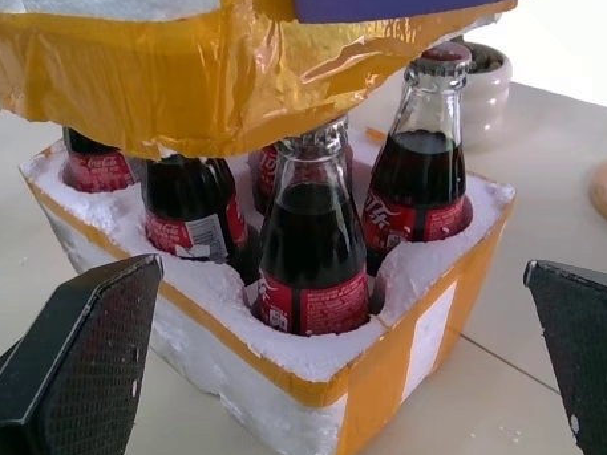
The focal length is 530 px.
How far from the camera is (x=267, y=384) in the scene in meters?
0.213

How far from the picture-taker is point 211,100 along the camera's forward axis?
113 millimetres

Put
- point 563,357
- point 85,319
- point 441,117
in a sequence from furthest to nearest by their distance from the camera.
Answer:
1. point 441,117
2. point 563,357
3. point 85,319

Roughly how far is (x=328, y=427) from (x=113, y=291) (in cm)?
16.3

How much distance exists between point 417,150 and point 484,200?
2.21 inches

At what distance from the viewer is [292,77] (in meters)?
0.120

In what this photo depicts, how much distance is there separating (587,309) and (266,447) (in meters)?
0.230

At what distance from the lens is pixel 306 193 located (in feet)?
0.658

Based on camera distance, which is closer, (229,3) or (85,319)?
(85,319)

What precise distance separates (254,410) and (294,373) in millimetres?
64

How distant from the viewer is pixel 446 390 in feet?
1.018

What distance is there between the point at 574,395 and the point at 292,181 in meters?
0.131

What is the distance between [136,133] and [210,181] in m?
0.118

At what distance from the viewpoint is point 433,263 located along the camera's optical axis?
23.9cm

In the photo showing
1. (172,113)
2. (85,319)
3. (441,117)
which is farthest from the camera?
(441,117)

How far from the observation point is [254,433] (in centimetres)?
26.5

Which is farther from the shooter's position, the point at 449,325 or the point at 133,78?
the point at 449,325

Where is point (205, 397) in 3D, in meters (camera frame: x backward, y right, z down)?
(-0.305, -0.058, 0.101)

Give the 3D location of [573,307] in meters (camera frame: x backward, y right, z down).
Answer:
(-0.090, 0.045, 0.013)

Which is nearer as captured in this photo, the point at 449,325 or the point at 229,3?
the point at 229,3

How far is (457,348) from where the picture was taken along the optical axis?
332 millimetres

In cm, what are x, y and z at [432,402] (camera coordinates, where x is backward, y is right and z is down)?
(-30.4, 7.4, 10.1)

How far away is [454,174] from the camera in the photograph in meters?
0.251
